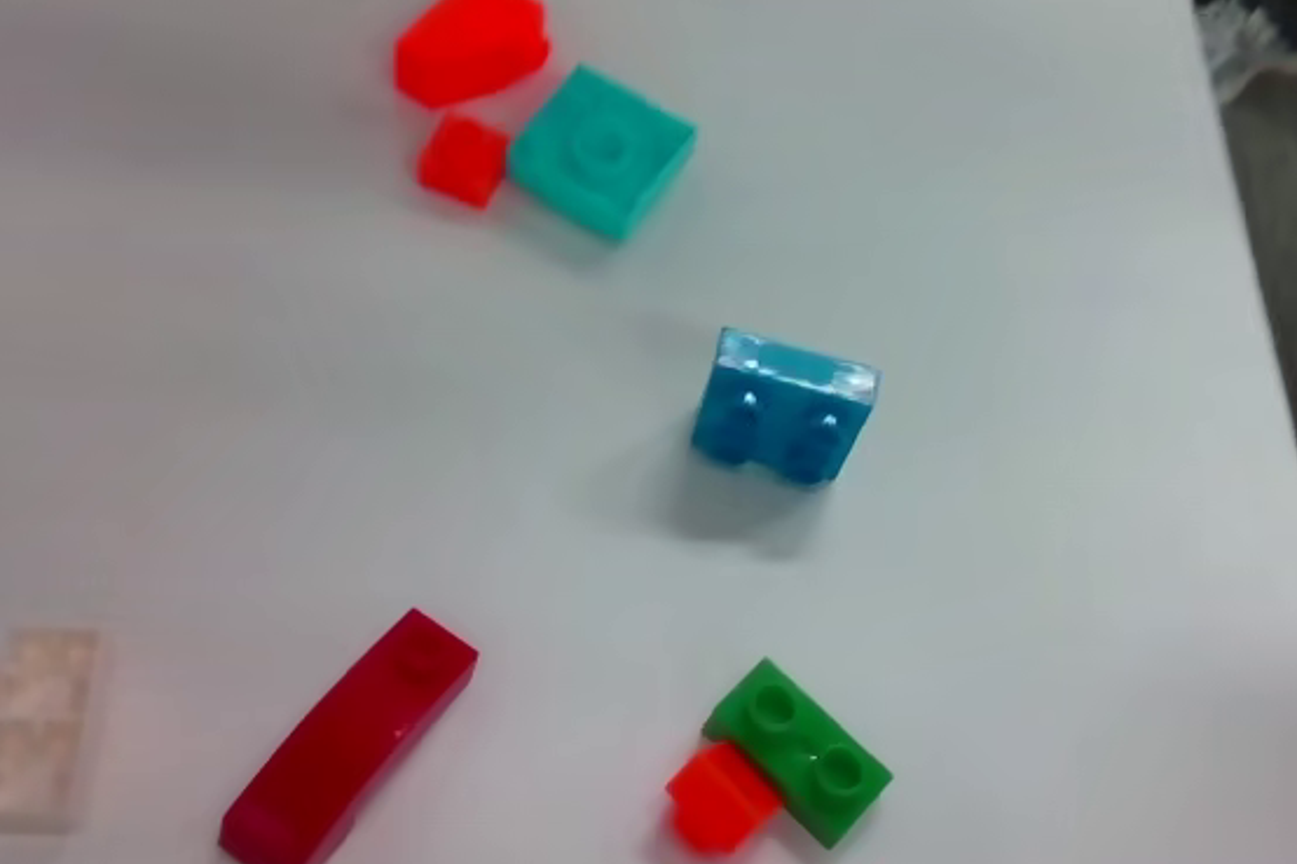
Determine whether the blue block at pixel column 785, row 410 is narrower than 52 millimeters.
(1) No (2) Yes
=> (2)
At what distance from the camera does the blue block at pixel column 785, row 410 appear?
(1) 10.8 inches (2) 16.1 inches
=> (1)
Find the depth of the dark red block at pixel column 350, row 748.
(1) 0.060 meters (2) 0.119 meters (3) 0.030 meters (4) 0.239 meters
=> (4)
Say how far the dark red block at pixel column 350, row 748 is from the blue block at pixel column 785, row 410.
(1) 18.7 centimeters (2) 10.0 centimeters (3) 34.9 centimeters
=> (2)
